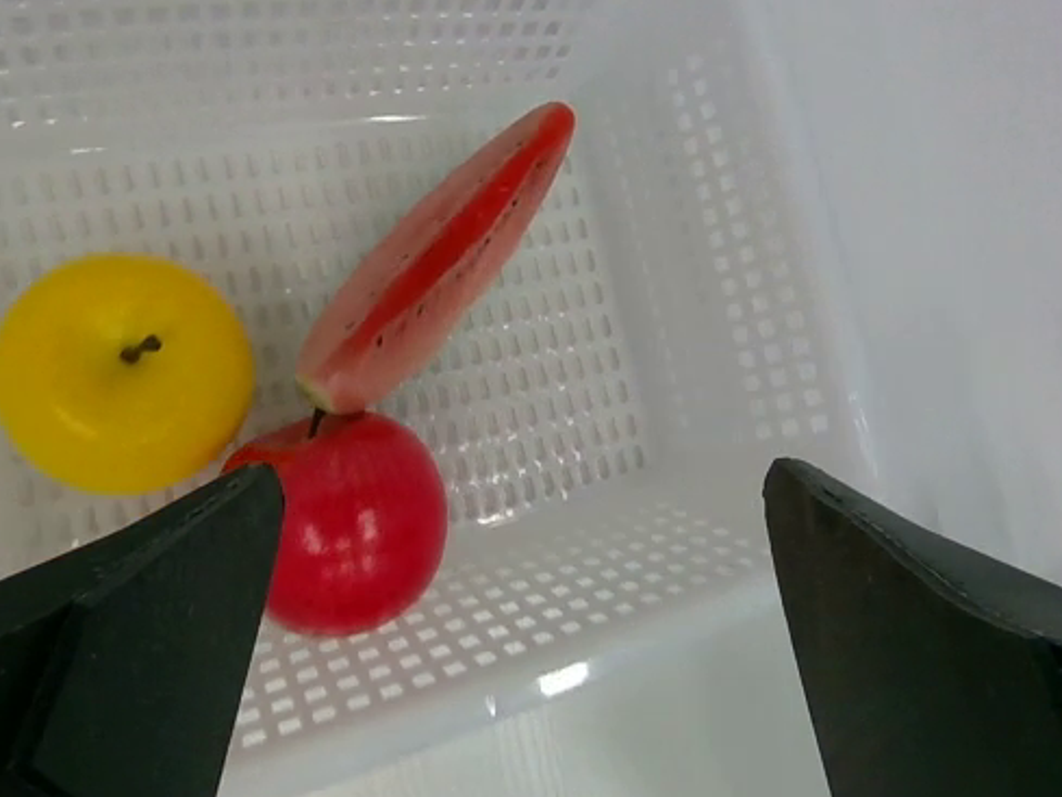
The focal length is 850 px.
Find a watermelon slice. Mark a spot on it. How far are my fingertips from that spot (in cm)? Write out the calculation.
Where the fingertips would meet: pixel (520, 484), depth ≈ 14.9 cm
Watermelon slice: pixel (400, 302), depth ≈ 29.5 cm
Ahead = object depth - fingertip depth = 29.5 - 14.9 = 14.6 cm
Right of the fingertips ≈ -4.1 cm
Down from the fingertips ≈ -4.4 cm
Straight-line distance = √(ahead² + right² + down²) = √(14.6² + (-4.1)² + (-4.4)²) = 15.8 cm
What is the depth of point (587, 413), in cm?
39.0
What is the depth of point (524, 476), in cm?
37.5
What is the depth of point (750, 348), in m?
0.359
